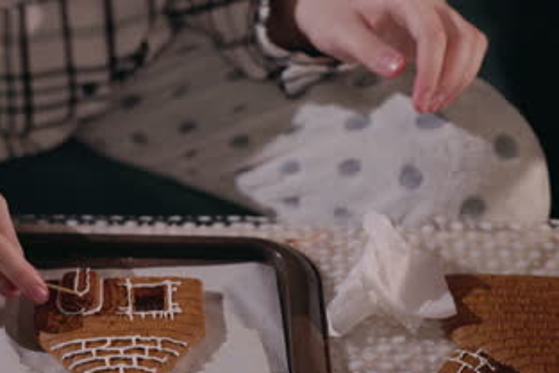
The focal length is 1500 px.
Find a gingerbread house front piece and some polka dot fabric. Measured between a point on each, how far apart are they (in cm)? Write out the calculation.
Gingerbread house front piece: at (120, 329), depth ≈ 109.5 cm
Polka dot fabric: at (325, 143), depth ≈ 138.3 cm
Gap in the image plane ≈ 22.9 cm
Depth gap = 138.3 - 109.5 = 28.8 cm
Straight-line distance = √(gap in the image plane² + depth gap²) = √(22.9² + 28.8²) = 36.8 cm
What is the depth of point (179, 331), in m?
1.104
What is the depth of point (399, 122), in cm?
137.1
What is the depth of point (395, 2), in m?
1.232
